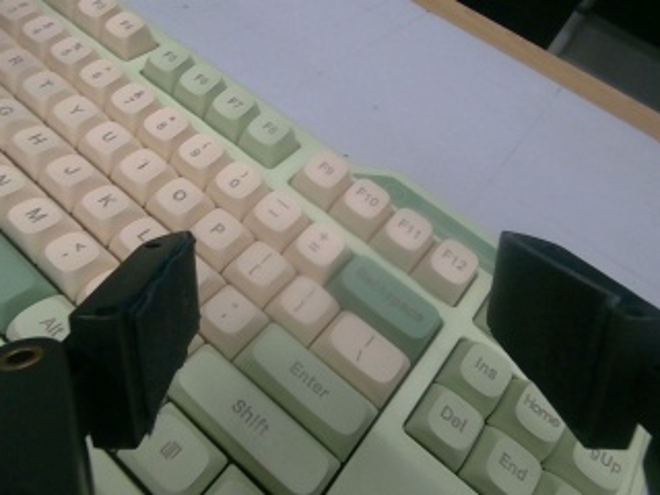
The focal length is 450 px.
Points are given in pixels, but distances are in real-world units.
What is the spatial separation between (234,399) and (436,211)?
0.347 feet

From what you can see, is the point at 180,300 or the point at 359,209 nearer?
the point at 180,300

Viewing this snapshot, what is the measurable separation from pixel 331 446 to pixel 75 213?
0.109 metres

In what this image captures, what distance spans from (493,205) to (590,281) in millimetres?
170

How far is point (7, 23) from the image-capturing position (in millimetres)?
182

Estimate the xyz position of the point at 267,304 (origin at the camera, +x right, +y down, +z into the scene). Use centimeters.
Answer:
(-2.0, 1.8, 14.1)

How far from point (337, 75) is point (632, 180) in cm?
19.5

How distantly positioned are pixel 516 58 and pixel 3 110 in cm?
35.5

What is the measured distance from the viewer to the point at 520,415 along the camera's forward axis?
13.2 centimetres

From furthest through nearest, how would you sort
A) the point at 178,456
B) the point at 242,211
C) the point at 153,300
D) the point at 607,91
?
the point at 607,91, the point at 242,211, the point at 178,456, the point at 153,300

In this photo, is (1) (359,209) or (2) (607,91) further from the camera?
(2) (607,91)

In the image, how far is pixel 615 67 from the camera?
1.380 m

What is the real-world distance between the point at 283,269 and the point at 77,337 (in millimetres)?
82

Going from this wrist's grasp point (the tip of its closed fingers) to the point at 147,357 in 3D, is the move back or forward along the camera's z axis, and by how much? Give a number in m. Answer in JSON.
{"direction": "back", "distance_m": 0.041}

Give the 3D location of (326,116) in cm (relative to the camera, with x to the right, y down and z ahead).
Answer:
(-0.2, -7.3, 25.1)

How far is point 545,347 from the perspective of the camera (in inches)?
3.43

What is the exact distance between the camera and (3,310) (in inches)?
4.66

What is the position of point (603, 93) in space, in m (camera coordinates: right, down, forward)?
(0.222, -0.125, 0.374)

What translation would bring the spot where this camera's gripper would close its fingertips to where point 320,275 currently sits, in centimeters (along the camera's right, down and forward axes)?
(-0.6, 0.1, 3.4)

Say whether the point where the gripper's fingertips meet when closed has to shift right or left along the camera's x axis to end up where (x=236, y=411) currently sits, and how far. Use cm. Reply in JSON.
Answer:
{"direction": "left", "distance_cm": 2.8}

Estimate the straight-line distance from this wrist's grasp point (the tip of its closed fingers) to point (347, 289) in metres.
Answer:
0.032

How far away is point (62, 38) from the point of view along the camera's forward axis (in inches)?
7.18

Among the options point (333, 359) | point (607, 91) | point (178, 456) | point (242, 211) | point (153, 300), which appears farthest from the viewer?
point (607, 91)

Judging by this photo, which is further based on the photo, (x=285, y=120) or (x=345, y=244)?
(x=285, y=120)

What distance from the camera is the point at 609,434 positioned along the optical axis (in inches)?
2.97

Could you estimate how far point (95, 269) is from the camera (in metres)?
0.131

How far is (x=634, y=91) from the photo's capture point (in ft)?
4.541
